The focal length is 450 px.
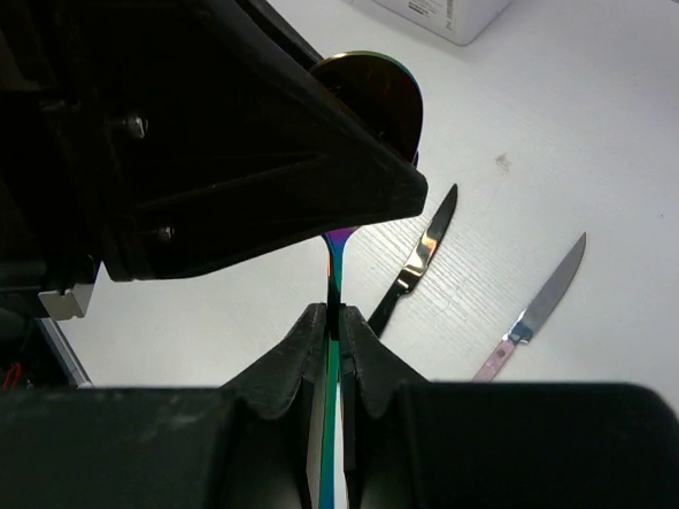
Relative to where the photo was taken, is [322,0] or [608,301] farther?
[322,0]

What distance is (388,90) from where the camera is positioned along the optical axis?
0.377ft

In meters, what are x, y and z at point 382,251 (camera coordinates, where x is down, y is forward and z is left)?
(-0.003, 0.428, -0.040)

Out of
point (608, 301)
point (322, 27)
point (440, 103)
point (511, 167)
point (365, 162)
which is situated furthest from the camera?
point (322, 27)

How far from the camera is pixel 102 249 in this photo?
10.4 cm

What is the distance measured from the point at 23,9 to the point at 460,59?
1.616 feet

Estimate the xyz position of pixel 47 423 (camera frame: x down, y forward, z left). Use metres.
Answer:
(0.012, 0.032, 0.021)

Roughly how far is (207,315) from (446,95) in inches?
13.18

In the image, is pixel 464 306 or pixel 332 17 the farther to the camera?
pixel 332 17

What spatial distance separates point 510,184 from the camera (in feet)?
1.405

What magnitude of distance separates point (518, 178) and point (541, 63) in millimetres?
140

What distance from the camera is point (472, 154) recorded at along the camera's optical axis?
448 millimetres

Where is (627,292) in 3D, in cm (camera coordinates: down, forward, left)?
(3.1, 37.3, -23.7)

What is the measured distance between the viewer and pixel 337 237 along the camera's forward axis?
134 mm

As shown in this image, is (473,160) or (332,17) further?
(332,17)

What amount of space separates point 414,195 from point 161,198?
0.221 feet

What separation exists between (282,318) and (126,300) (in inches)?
6.77

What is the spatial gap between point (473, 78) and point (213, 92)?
0.452 metres

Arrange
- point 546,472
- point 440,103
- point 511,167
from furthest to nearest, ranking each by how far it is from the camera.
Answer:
point 440,103
point 511,167
point 546,472

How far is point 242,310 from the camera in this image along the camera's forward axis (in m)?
0.434

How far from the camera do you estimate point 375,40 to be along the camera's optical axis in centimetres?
52.8

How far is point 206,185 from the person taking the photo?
0.106 metres

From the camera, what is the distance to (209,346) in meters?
0.427
